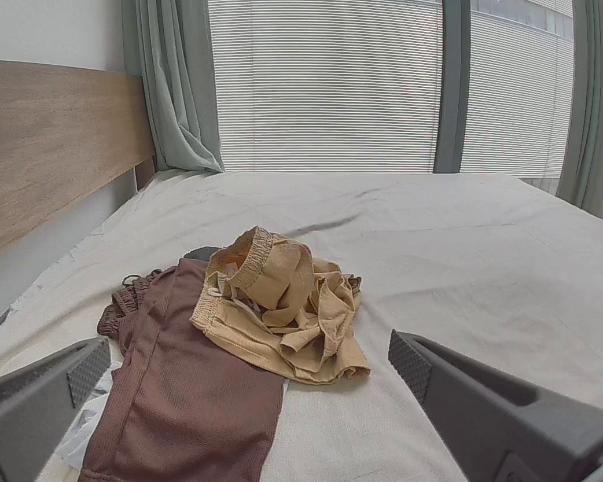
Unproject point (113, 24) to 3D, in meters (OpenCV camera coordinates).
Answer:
(-0.740, -0.869, 0.854)

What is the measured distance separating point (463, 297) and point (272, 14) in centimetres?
142.1

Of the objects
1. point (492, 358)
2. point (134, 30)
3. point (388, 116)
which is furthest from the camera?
point (388, 116)

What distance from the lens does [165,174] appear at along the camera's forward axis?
123.7 centimetres

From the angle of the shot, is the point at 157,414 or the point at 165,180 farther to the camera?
the point at 165,180

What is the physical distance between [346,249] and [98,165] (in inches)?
31.68

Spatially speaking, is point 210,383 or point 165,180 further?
point 165,180

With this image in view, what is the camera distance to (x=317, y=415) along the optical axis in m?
0.38

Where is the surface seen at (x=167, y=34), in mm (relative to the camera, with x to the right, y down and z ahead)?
(-553, -883, 1008)

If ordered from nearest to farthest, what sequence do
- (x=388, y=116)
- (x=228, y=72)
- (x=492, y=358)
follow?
(x=492, y=358) → (x=228, y=72) → (x=388, y=116)

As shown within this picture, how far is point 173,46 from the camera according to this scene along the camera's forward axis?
1.04 m

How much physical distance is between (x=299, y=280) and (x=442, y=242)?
550 mm

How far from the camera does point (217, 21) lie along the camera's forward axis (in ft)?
3.81

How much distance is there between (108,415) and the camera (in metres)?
0.27

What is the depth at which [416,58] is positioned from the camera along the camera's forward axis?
1434 mm

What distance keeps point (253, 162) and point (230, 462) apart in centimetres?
137.6

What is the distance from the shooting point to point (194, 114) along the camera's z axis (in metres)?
1.22

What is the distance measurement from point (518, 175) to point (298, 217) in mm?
1650

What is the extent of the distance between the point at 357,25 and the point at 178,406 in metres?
1.68

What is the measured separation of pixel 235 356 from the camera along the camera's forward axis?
0.40 m

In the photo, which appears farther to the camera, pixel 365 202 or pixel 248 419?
pixel 365 202

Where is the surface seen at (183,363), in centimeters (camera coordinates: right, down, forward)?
(-14.7, 16.5, 36.6)

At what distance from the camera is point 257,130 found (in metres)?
1.43
